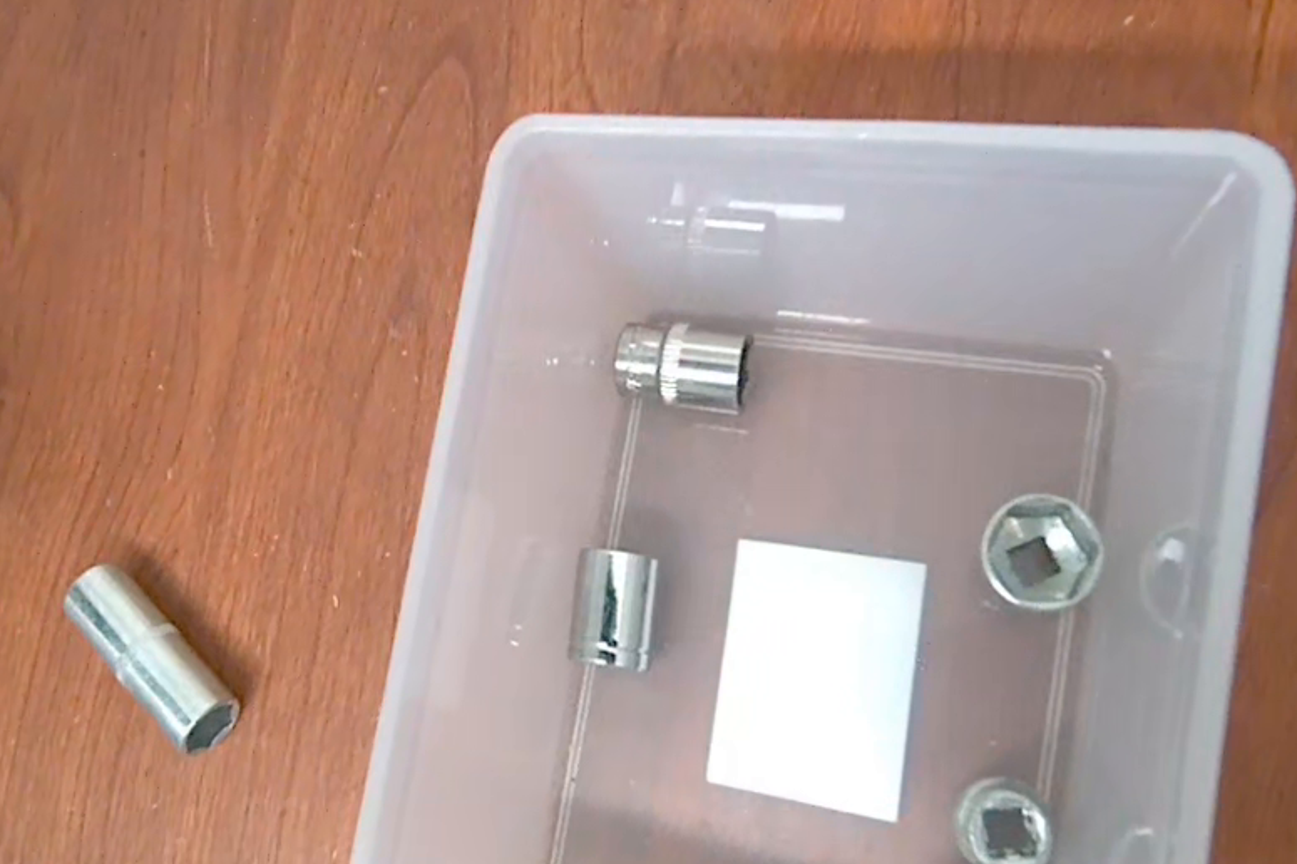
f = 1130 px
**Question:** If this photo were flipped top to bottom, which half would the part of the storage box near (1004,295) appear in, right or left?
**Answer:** Right

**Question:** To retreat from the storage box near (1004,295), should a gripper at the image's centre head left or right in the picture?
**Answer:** Left

